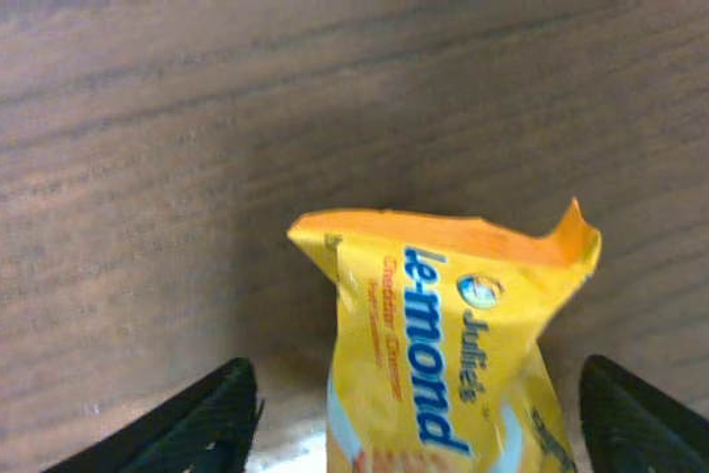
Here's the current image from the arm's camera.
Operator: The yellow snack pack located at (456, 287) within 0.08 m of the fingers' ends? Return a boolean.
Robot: True
